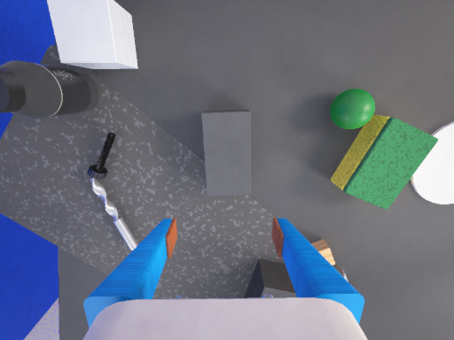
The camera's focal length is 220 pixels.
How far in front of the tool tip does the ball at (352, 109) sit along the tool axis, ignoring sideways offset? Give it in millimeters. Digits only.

69

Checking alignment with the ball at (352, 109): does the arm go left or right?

right

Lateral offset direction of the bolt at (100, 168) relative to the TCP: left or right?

left

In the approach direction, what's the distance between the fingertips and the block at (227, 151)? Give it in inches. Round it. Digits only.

3

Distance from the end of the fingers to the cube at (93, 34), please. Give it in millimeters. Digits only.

186

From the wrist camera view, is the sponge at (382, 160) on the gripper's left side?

No

